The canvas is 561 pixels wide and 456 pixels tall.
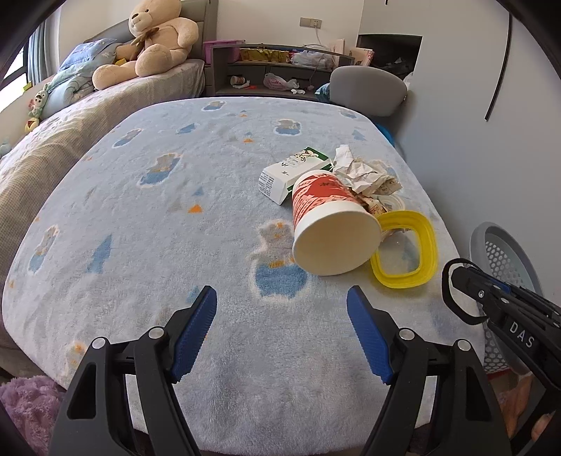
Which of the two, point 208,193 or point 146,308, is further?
point 208,193

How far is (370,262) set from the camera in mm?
200

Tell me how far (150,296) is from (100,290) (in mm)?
62

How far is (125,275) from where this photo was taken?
6.45 inches

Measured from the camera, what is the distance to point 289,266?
19.0 cm

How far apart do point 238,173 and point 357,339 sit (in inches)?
9.19

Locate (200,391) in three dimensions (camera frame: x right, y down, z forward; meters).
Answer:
(-0.057, 0.108, 0.117)

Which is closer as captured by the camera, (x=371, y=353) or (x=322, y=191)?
(x=371, y=353)

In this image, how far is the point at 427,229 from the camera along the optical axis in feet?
0.598

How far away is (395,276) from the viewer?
18.7 cm

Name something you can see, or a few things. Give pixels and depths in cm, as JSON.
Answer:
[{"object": "carton", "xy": [293, 174], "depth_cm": 22.8}]

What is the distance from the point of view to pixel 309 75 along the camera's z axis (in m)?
1.183

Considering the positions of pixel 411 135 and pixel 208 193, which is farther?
pixel 411 135

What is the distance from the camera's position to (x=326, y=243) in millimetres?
158

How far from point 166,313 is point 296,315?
0.105m

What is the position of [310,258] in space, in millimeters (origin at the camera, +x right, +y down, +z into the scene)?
(22, 15, 167)

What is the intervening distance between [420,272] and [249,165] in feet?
0.818

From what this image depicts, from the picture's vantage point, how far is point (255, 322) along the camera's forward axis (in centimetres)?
15.6
